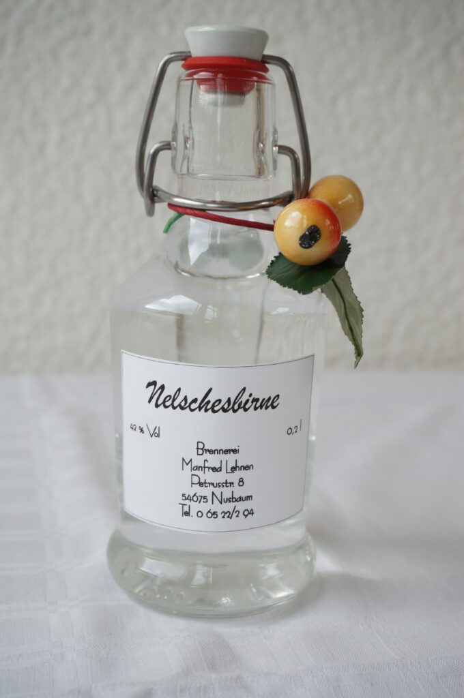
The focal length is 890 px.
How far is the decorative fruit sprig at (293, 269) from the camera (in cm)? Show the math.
Opposite edges: (169, 203), (362, 342)
Real span ≈ 7.0 cm
Apparent span = √((362 - 169)² + (342 - 203)²) = 238 px
Distance from the camera = focal length × real span / apparent span = 890 × 7.0 / 238 = 26.2 cm
